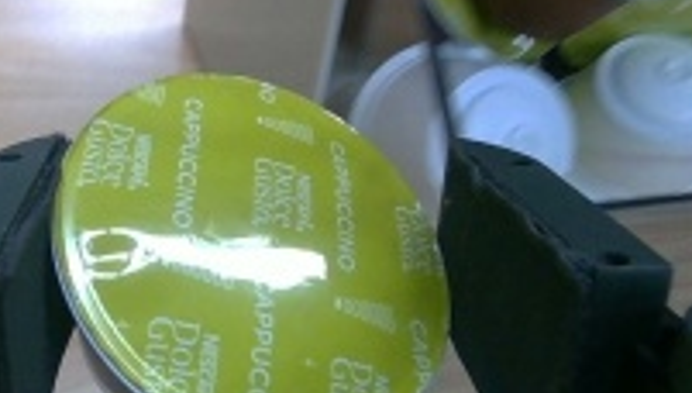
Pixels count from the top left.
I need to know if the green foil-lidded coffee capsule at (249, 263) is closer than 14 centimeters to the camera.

Yes

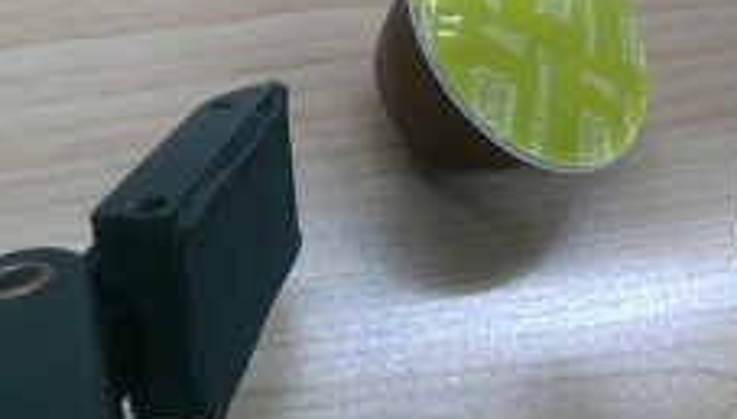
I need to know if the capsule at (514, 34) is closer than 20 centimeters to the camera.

Yes

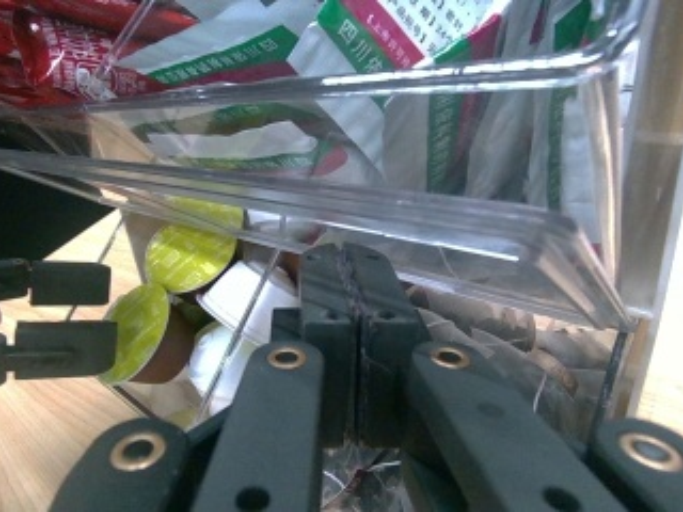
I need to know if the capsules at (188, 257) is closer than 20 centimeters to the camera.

No

